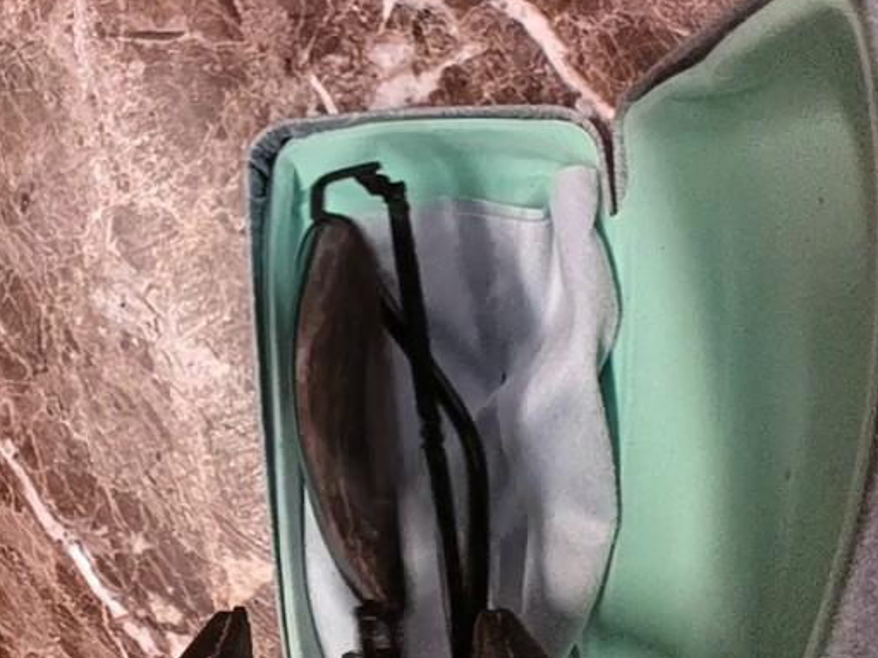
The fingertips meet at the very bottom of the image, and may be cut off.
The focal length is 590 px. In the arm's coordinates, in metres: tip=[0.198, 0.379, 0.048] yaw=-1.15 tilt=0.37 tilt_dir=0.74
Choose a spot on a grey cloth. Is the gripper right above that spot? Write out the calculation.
Grey cloth: pixel (519, 291)
Where the gripper would land: (367, 615)
Gap right in the image ≈ 0.027 m
Gap up in the image ≈ 0.059 m
Image right, in the arm's axes = (cos(yaw), sin(yaw)) = (cos(-1.15), sin(-1.15)) = (0.408, -0.913)
Image up, in the arm's axes = (-sin(yaw), cos(yaw)) = (0.913, 0.408)
Move = gap right × image right + gap up × image up = 0.027 × (0.408, -0.913) + 0.059 × (0.913, 0.408) = (0.065, -0.001) m
Target = tip + move = (0.198, 0.379) + (0.065, -0.001) = (0.263, 0.378) m
Distance to move = √(0.065² + (-0.001)²) = 0.065 m
Lined up (within 0.02 m)? 0.065 ≥ 0.02, so no
